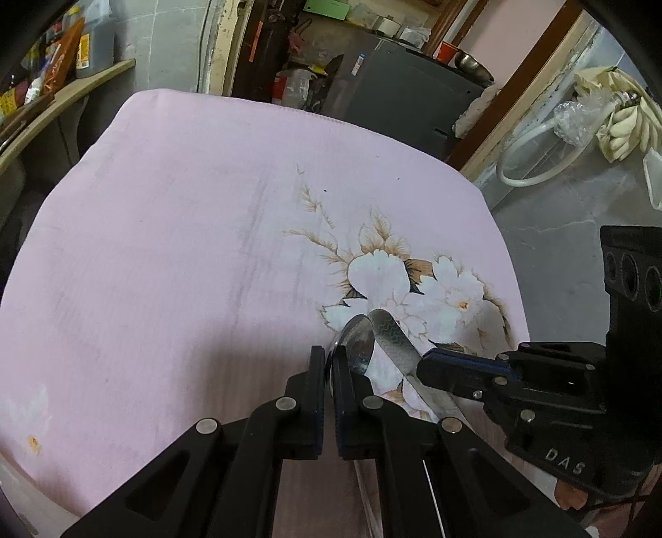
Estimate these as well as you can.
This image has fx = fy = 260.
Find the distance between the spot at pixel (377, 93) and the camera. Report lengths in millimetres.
Looks like 682 mm.
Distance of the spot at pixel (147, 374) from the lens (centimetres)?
Depth: 9.8 cm.
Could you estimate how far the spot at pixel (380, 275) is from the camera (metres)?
0.176 m or so.
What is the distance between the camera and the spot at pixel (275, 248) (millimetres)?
The depth is 157 mm.
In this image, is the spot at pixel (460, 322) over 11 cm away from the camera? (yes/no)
yes
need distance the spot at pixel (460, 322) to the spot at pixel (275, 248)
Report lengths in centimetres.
It's about 15.0 cm.
